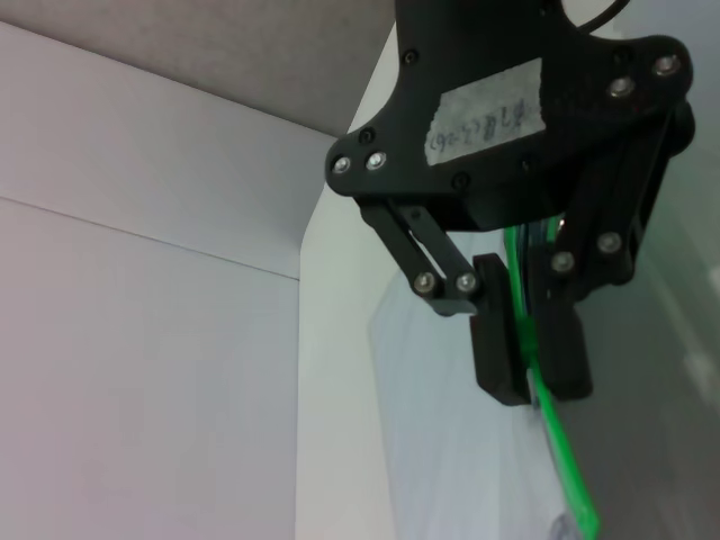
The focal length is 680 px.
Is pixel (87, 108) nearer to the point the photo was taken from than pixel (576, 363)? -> No
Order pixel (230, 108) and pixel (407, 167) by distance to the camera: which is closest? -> pixel (407, 167)
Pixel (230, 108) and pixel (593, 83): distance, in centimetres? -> 108.0
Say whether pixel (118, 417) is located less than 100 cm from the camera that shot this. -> Yes
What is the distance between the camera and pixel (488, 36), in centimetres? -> 17.2
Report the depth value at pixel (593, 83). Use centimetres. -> 15.5
